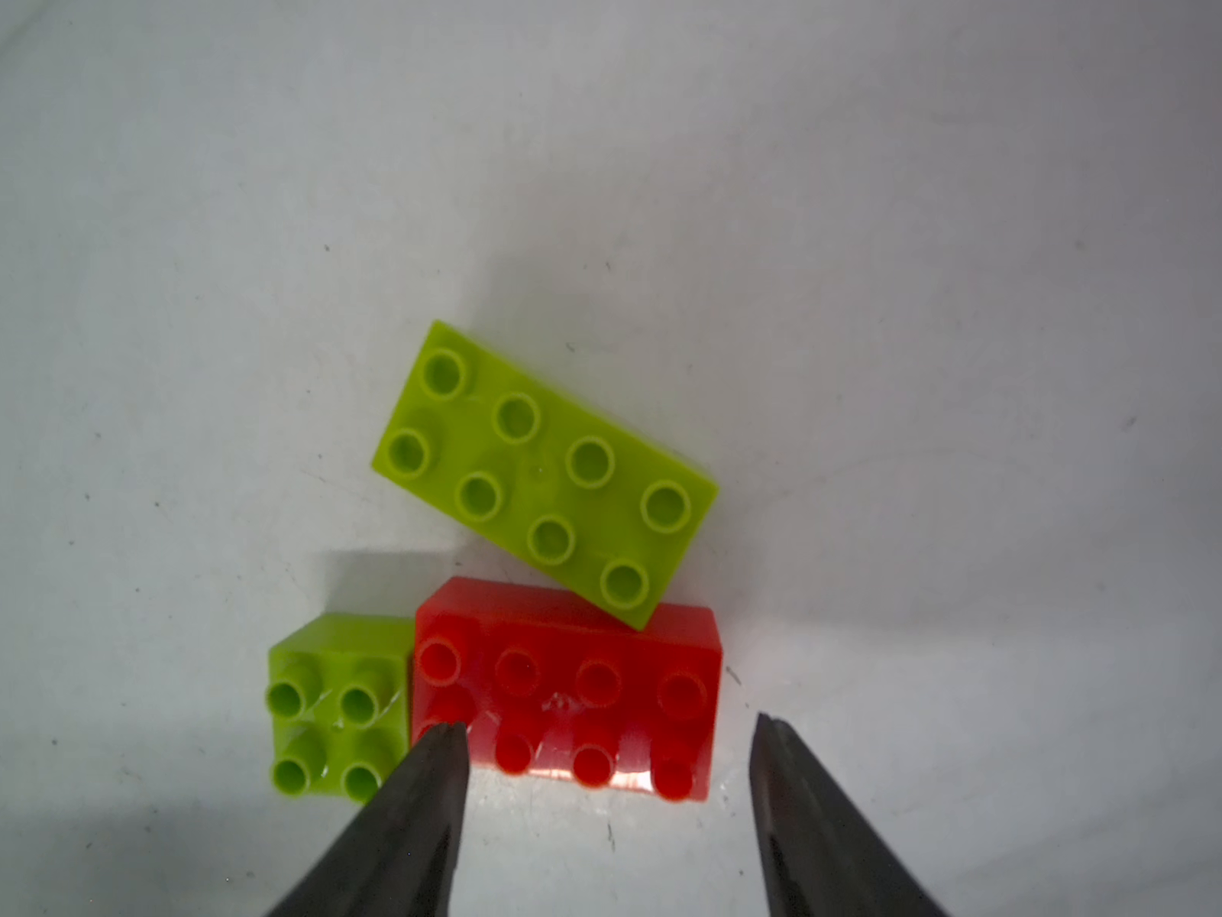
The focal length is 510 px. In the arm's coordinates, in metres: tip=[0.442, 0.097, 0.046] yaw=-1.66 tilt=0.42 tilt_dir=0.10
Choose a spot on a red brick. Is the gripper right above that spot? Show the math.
Red brick: at (566, 689)
Where the gripper would land: (613, 718)
Error right in the picture: about -0.010 m
Error up in the picture: about 0.004 m
Picture right, in the arm's axes = (cos(yaw), sin(yaw)) = (cos(-1.66), sin(-1.66)) = (-0.089, -0.996)
Picture up, in the arm's axes = (-sin(yaw), cos(yaw)) = (0.996, -0.089)
Move = error right * picture right + error up * picture up = -0.010 * (-0.089, -0.996) + 0.004 * (0.996, -0.089) = (0.005, 0.010) m
New position = tip + move = (0.442, 0.097) + (0.005, 0.010) = (0.447, 0.107) m
Distance to move = sqrt(0.005^2 + 0.010^2) = 0.011 m
Lined up (within 0.02 m)? 0.011 < 0.02, so yes
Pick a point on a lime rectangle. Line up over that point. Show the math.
Lime rectangle: at (543, 471)
Where the gripper would land: (613, 718)
Error right in the picture: about -0.015 m
Error up in the picture: about 0.047 m
Picture right, in the arm's axes = (cos(yaw), sin(yaw)) = (cos(-1.66), sin(-1.66)) = (-0.089, -0.996)
Picture up, in the arm's axes = (-sin(yaw), cos(yaw)) = (0.996, -0.089)
Move = error right * picture right + error up * picture up = -0.015 * (-0.089, -0.996) + 0.047 * (0.996, -0.089) = (0.048, 0.011) m
New position = tip + move = (0.442, 0.097) + (0.048, 0.011) = (0.490, 0.108) m
Distance to move = sqrt(0.048^2 + 0.011^2) = 0.049 m
Lined up to begin with (within 0.02 m)? 0.049 >= 0.02, so no
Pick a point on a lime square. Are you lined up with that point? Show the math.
Lime square: at (337, 708)
Where the gripper would land: (613, 718)
Error right in the picture: about -0.058 m
Error up in the picture: about 0.000 m
Picture right, in the arm's axes = (cos(yaw), sin(yaw)) = (cos(-1.66), sin(-1.66)) = (-0.089, -0.996)
Picture up, in the arm's axes = (-sin(yaw), cos(yaw)) = (0.996, -0.089)
Move = error right * picture right + error up * picture up = -0.058 * (-0.089, -0.996) + 0.000 * (0.996, -0.089) = (0.005, 0.058) m
New position = tip + move = (0.442, 0.097) + (0.005, 0.058) = (0.447, 0.155) m
Distance to move = sqrt(0.005^2 + 0.058^2) = 0.058 m
Lined up (within 0.02 m)? 0.058 >= 0.02, so no
